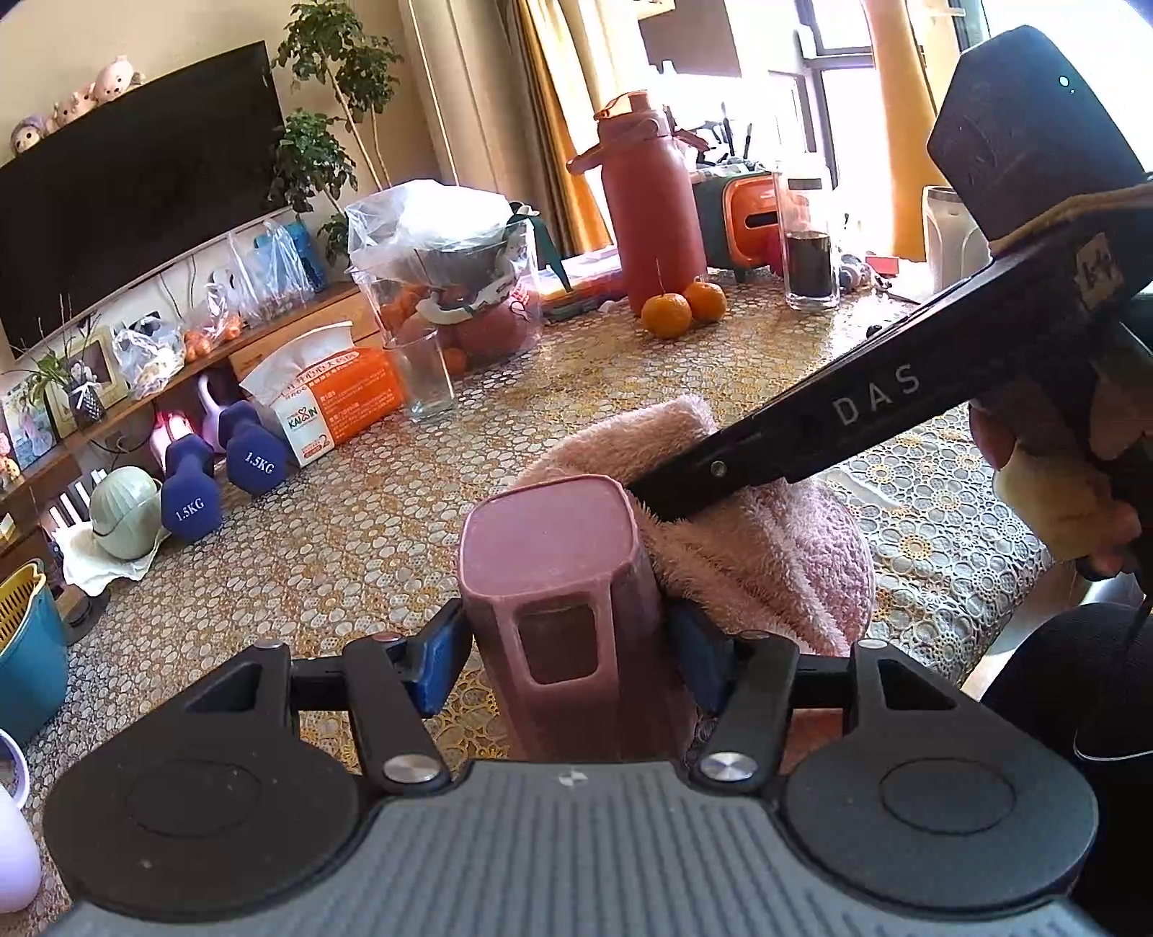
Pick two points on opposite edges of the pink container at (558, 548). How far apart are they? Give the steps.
Actual size ≈ 4.6 cm
Edges: (480, 652), (662, 605)
Size in the image = sqrt((662 - 480)^2 + (652 - 605)^2) = 188 px
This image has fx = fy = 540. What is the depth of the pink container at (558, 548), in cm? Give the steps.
Depth = focal length * actual size / size in the image = 540 * 4.6 / 188 = 13.2 cm
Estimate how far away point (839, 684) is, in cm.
8.6
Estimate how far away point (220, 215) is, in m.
1.343
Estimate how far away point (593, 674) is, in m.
0.121
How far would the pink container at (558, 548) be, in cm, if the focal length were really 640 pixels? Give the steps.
Depth = focal length * actual size / size in the image = 640 * 4.6 / 188 = 15.7 cm
